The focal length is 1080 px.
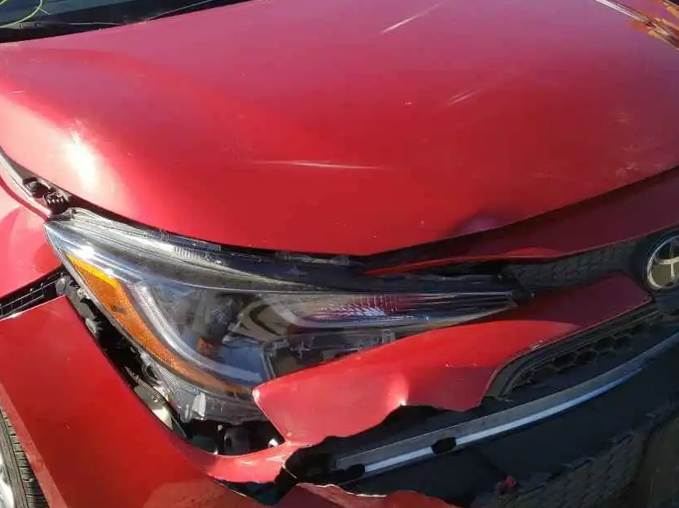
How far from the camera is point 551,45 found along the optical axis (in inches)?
86.5

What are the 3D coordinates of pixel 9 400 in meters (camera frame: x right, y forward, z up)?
(-0.57, 1.85, -0.26)

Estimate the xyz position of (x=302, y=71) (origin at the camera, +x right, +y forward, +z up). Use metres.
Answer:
(-0.07, 2.08, 0.35)

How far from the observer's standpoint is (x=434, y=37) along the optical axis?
222 cm

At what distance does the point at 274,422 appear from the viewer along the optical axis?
164 cm

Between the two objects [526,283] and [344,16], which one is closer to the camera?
[526,283]

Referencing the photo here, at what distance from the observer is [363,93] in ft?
6.56

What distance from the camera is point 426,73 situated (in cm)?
207

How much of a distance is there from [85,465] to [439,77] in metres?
0.96

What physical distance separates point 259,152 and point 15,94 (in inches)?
21.5

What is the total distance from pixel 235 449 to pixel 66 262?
434mm

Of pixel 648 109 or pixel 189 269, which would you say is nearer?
pixel 189 269

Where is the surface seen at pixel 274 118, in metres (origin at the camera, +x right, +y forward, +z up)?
(-0.12, 1.92, 0.24)

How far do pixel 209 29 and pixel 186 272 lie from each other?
2.59ft

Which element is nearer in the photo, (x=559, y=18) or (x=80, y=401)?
(x=80, y=401)

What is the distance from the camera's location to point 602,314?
5.79 feet

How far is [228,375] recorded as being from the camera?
169cm

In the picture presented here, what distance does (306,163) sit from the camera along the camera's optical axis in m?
1.81

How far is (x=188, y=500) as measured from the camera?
167cm

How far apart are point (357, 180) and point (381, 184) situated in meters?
0.04

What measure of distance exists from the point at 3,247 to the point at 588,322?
1017 mm
